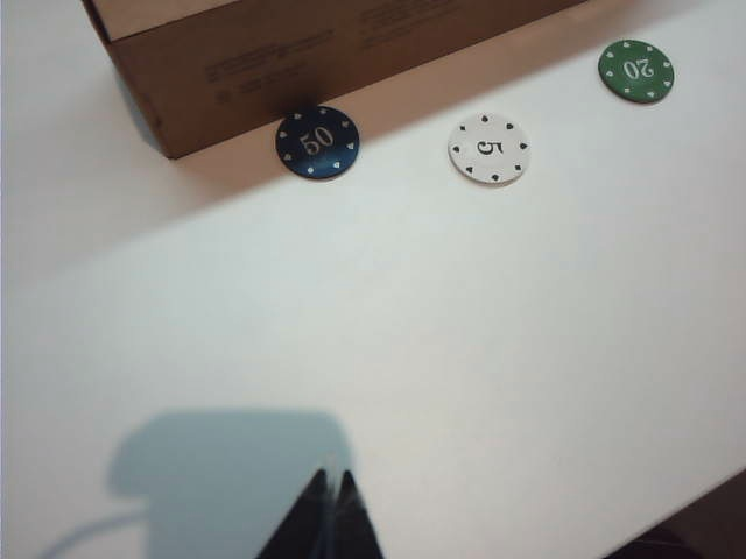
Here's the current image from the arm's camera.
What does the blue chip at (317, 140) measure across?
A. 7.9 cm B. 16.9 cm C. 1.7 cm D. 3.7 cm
D
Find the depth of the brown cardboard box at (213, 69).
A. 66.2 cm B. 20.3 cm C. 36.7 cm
B
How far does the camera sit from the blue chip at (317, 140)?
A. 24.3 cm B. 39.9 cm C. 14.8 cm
A
